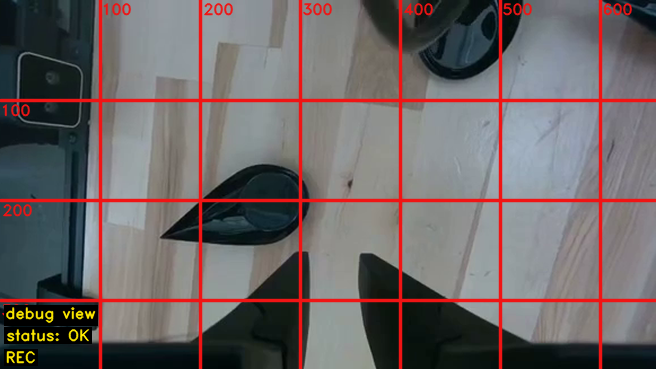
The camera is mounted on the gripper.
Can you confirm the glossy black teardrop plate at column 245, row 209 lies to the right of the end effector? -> No.
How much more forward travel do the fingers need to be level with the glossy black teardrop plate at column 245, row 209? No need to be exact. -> Approx. 5 inches.
